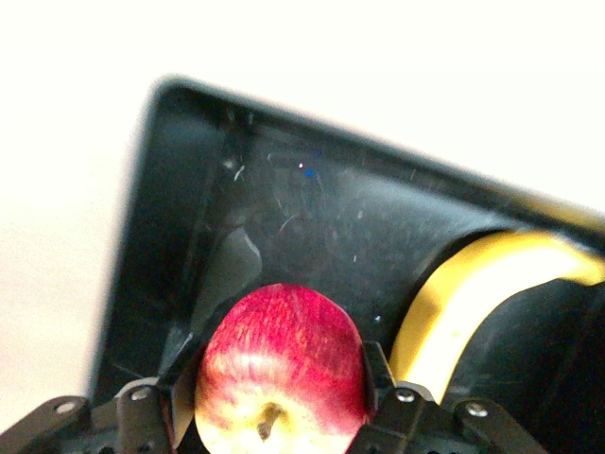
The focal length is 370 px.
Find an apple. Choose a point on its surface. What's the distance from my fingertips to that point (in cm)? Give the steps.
Where the fingertips would meet: pixel (282, 369), depth ≈ 16.4 cm
Apple: pixel (280, 387), depth ≈ 12.7 cm
Ahead = object depth - fingertip depth = 12.7 - 16.4 = -3.7 cm
Right of the fingertips ≈ 0.2 cm
Down from the fingertips ≈ -0.8 cm
Straight-line distance = sqrt(ahead^2 + right^2 + down^2) = sqrt((-3.7)^2 + 0.2^2 + (-0.8)^2) = 3.8 cm
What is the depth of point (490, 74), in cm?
23.4
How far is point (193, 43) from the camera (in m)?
0.239
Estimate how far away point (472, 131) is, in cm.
24.2
